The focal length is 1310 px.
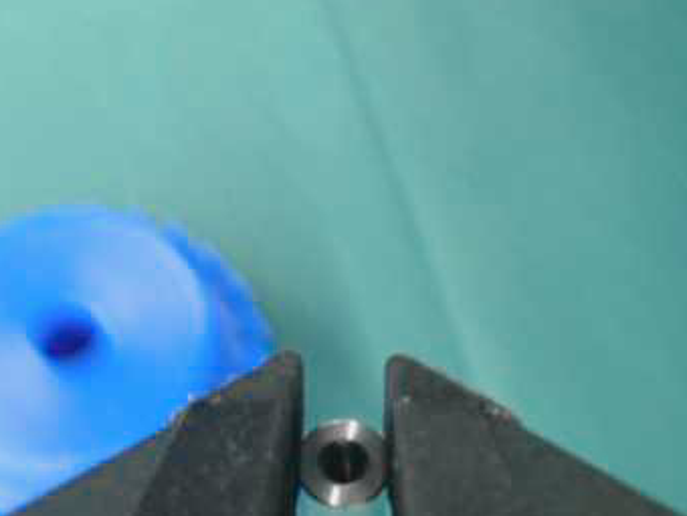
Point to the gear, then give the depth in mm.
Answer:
(69,375), 259 mm

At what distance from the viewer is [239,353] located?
27.6 centimetres

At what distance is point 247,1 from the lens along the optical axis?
36.6 centimetres

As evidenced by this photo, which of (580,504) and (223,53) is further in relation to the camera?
(223,53)

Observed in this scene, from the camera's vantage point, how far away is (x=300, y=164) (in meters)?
0.338

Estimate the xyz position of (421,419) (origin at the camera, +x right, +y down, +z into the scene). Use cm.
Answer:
(0.8, 1.6, 12.6)

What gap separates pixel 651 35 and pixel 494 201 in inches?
2.71

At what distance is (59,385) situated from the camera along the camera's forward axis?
25.7 cm

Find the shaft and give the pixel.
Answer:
(346, 486)

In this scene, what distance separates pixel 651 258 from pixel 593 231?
16 millimetres

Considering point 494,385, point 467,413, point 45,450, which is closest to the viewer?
point 467,413

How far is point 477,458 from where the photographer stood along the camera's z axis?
0.116 metres

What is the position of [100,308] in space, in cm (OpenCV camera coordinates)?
(-4.9, 1.0, 26.6)

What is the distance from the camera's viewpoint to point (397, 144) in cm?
34.1

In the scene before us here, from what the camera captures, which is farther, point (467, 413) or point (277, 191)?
point (277, 191)

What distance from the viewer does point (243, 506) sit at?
105mm

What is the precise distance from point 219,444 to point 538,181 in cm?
22.6

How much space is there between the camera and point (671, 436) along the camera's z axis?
0.975ft

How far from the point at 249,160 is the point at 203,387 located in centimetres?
9.4
